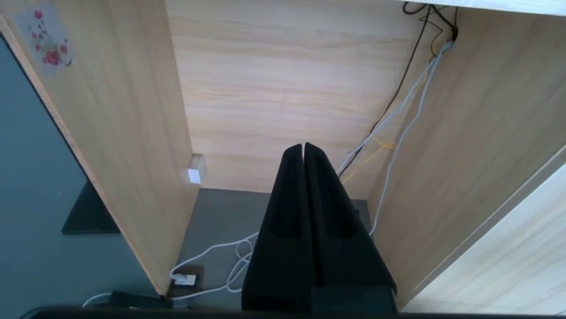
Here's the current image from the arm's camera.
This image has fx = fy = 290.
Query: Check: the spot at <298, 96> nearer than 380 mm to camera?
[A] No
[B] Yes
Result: A
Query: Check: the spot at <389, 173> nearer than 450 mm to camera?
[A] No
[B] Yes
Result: A
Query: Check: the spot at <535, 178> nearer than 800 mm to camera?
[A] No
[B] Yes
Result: B
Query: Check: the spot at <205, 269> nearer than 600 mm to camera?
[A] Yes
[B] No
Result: B
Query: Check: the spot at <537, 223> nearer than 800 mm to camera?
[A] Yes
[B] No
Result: A
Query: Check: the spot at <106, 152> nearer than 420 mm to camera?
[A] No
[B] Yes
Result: A
